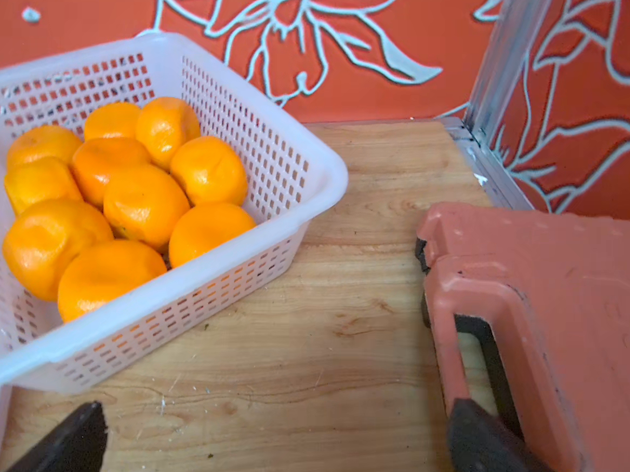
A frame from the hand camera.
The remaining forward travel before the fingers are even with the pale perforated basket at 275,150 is twenty-three centimetres.
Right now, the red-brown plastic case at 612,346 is twenty-four centimetres from the gripper tips.
